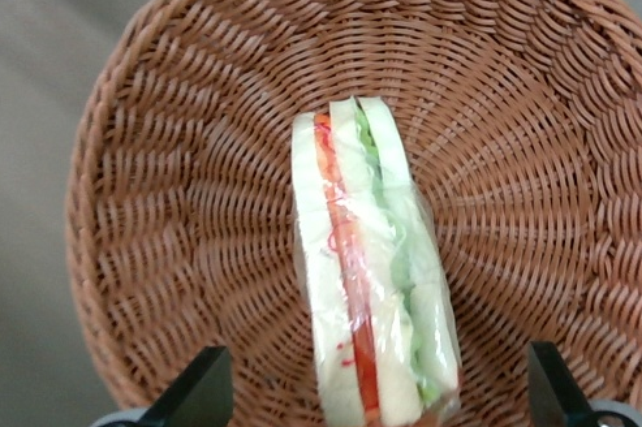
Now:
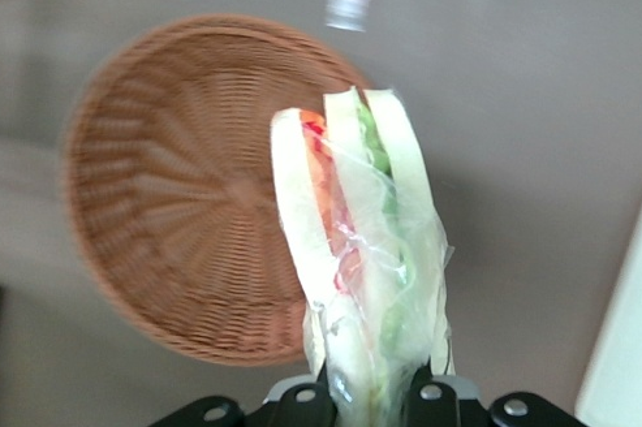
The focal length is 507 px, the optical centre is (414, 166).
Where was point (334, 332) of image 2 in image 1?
moved
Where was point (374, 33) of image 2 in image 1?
out of view
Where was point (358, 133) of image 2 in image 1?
moved
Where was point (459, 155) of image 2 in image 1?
out of view
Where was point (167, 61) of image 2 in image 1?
out of view
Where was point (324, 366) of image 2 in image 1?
on the gripper
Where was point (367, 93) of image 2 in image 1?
moved
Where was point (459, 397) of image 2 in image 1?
on the gripper
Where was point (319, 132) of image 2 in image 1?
moved
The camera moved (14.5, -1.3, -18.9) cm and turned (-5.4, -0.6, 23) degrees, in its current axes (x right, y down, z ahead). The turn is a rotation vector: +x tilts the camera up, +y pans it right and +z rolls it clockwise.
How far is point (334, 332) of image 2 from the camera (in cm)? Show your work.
Same point in image 1: it moved, so can't triangulate
Depth by eye ≈ 13.3 cm
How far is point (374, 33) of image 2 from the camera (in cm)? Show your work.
Same point in image 1: out of view, so can't triangulate
Depth by eye ≈ 44.6 cm
